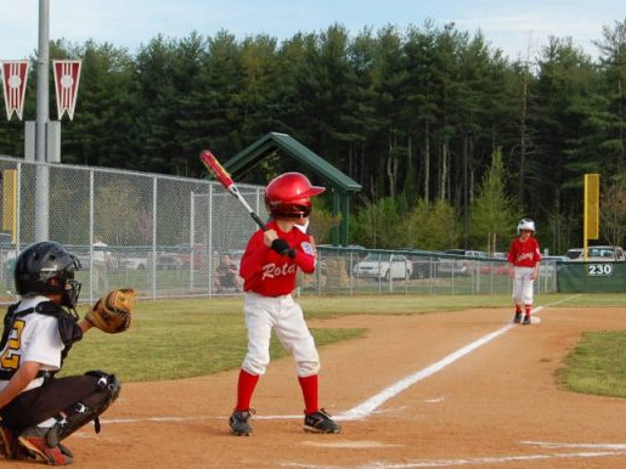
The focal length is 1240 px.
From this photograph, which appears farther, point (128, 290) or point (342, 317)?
point (342, 317)

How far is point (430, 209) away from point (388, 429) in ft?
200

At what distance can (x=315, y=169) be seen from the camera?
154 feet

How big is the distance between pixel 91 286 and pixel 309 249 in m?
16.8

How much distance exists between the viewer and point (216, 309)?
79.6 ft

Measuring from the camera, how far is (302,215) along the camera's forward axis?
8.27 m

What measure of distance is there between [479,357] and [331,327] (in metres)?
5.17

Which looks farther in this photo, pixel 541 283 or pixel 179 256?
pixel 541 283

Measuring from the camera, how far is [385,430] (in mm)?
8205

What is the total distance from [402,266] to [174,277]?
14.2 metres

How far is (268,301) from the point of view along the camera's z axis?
8253mm

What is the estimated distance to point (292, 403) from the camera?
382 inches

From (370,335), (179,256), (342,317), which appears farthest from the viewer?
(179,256)

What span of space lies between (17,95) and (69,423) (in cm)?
1901

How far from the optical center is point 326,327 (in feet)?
62.1

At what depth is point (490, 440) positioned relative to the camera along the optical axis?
25.4 ft

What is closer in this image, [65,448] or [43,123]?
[65,448]

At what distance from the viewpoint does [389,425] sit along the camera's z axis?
27.8 ft

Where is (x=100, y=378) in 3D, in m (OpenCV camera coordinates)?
(-1.20, 0.81, 6.98)

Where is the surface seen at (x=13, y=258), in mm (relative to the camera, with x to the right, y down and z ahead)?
(-5696, 452, 23530)

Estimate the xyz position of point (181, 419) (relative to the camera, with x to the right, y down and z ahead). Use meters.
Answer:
(-0.91, 1.29, 8.62)

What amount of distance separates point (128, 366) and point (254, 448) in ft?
17.7

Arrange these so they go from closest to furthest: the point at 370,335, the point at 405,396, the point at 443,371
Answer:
1. the point at 405,396
2. the point at 443,371
3. the point at 370,335
